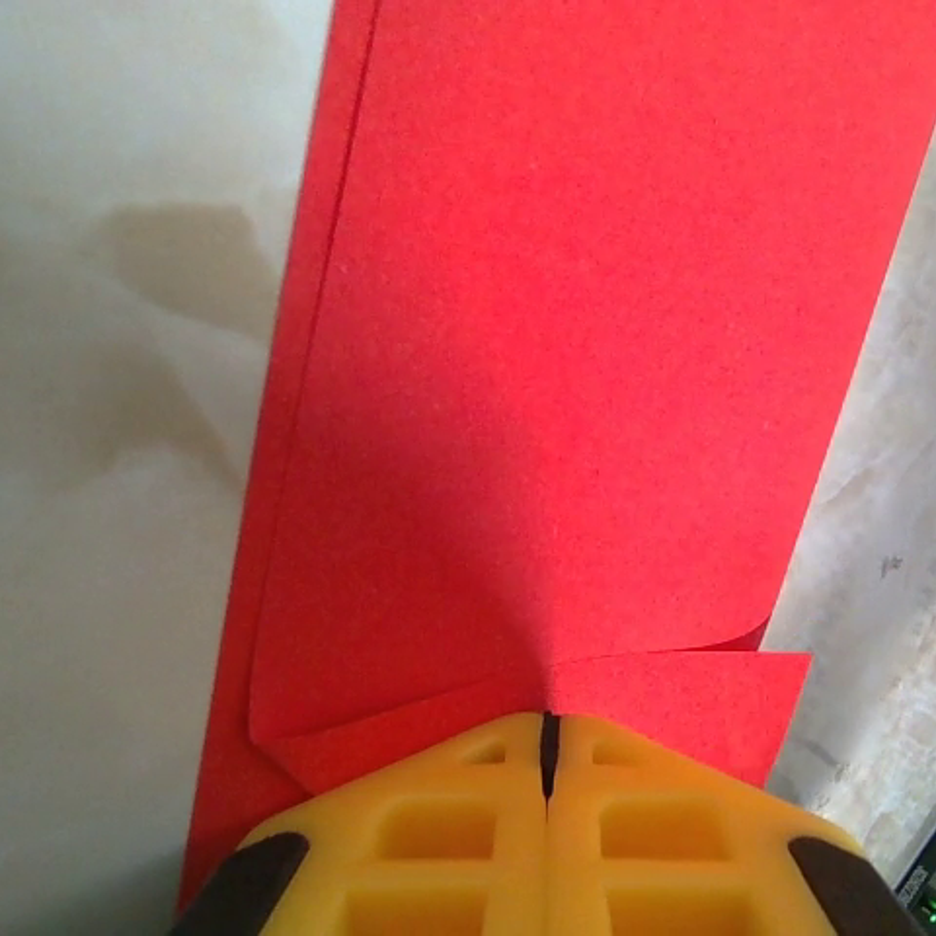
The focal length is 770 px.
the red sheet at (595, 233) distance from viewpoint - 3.0 in.
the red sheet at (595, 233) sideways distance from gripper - 0.2 in right.
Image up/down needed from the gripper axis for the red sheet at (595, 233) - Up.
